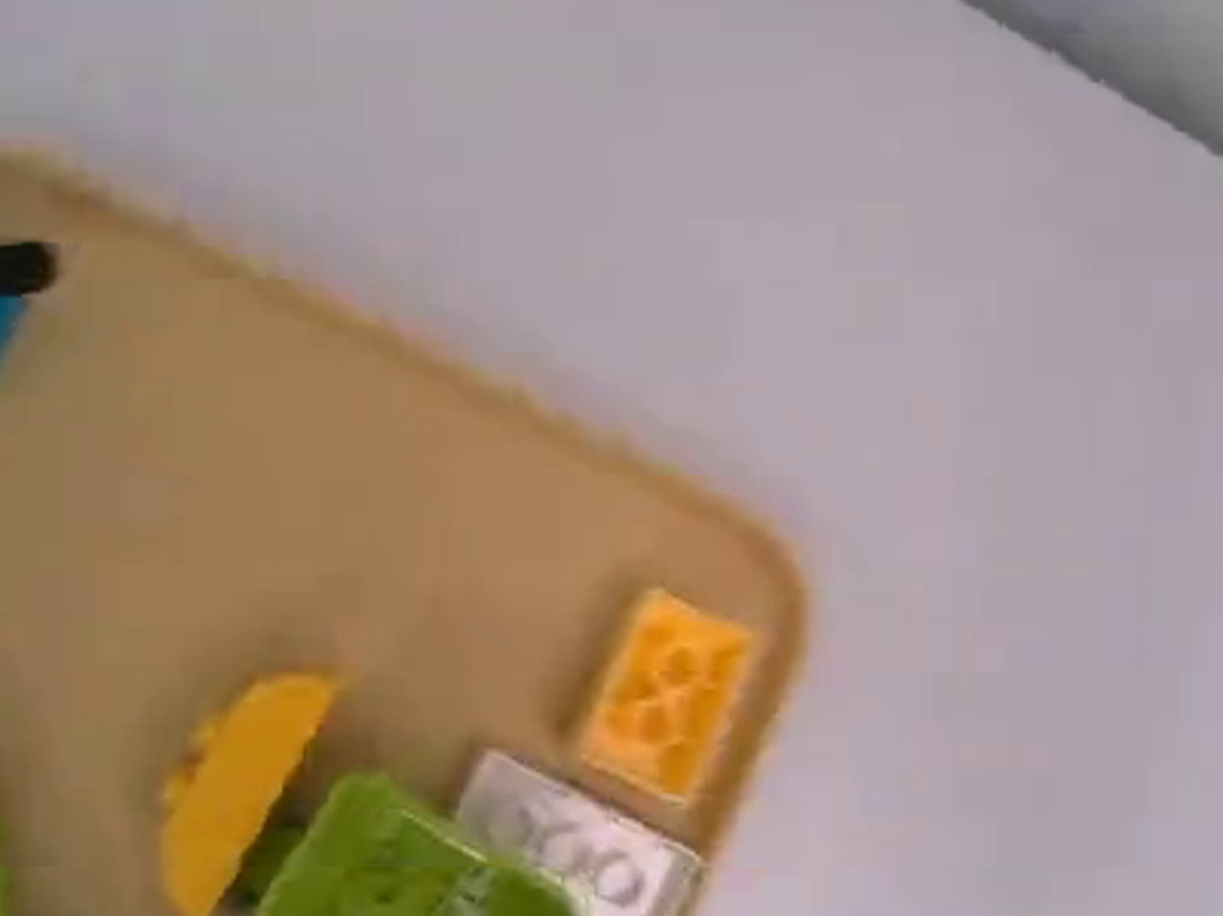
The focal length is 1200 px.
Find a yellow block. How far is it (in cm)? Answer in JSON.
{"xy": [219, 801], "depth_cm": 28.2}
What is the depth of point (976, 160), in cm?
37.2
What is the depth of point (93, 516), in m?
0.313
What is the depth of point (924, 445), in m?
0.361
